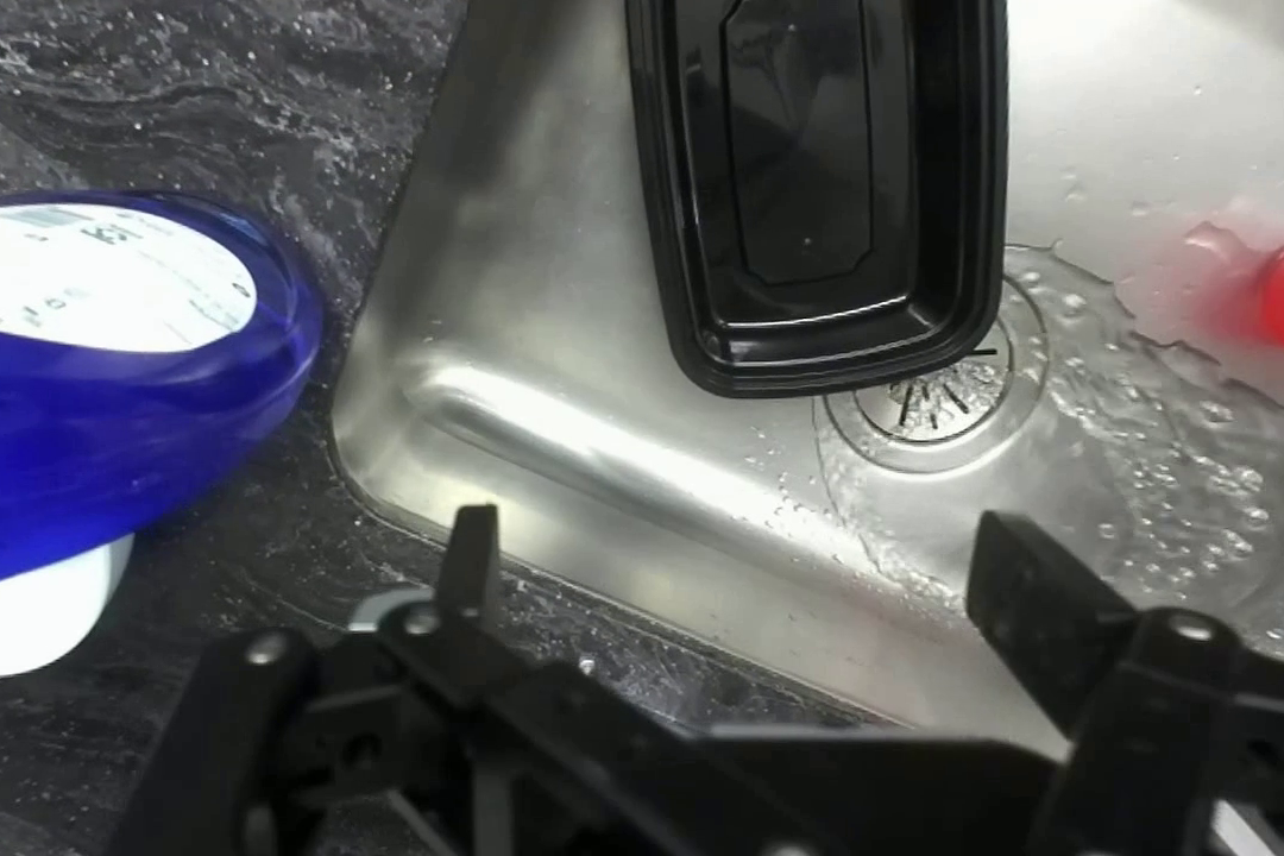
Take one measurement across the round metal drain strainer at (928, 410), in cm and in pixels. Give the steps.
Real size ≈ 10.8 cm
Edges: (862, 453), (1044, 336)
Size in pixels = √((1044 − 862)² + (453 − 336)²) = 216 px
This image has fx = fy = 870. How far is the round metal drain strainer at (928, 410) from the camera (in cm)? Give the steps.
Depth = focal length × real size ÷ size in pixels = 870 × 10.8 ÷ 216 = 43.5 cm
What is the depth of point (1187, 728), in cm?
8.9
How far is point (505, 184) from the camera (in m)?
0.43
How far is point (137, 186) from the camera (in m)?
0.30
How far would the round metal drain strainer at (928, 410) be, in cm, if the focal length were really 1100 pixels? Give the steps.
Depth = focal length × real size ÷ size in pixels = 1100 × 10.8 ÷ 216 = 55.0 cm
